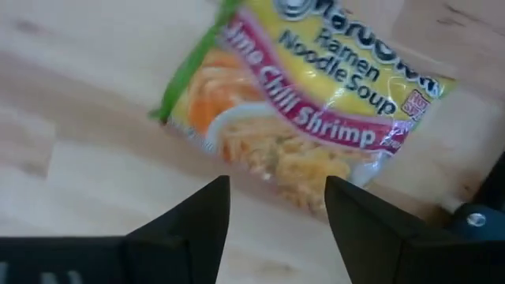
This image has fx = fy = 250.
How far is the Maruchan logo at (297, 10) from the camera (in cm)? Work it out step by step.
Actual size ≈ 1.7 cm
Endpoints: (277, 10), (311, 10)
Apparent size = 311 - 277 = 34 px
Depth = focal length * actual size / apparent size = 250 * 1.7 / 34 = 12.5 cm
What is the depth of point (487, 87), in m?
0.17
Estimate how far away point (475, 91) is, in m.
0.17
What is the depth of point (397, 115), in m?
0.13
